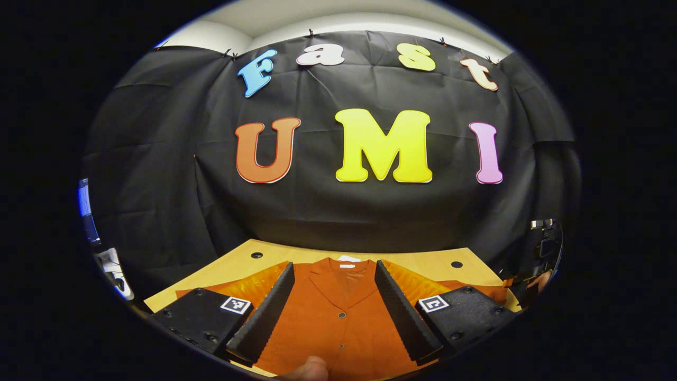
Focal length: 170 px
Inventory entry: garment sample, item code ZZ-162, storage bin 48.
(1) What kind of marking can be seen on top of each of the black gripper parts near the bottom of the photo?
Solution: Each has a square black-and-white marker on it.
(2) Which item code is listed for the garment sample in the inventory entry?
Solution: The item code listed for the garment sample is ZZ-162.
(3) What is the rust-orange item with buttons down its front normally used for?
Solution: Wearing as clothing
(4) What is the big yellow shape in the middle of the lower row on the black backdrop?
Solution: The letter M
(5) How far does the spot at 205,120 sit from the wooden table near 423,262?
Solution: Best guess: 49.2in.
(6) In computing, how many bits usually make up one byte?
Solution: One byte is usually made up of eight bits.
